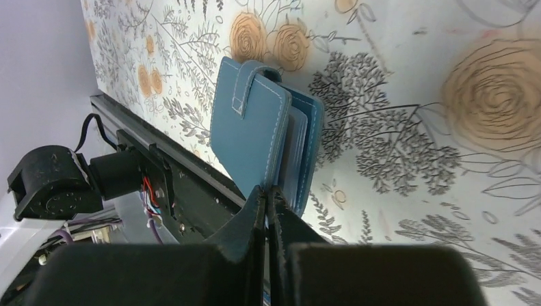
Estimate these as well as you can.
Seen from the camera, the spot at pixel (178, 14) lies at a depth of 26 cm.
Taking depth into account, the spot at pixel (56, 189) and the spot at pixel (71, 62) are 38 cm apart.
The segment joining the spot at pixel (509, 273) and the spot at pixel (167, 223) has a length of 40 cm.
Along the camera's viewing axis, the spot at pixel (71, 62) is 59 cm out.
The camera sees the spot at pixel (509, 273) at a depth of 11 cm.
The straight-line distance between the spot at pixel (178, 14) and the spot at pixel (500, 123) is 25 cm.
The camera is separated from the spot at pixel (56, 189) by 34 cm.
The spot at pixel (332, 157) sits 17 cm from the camera.
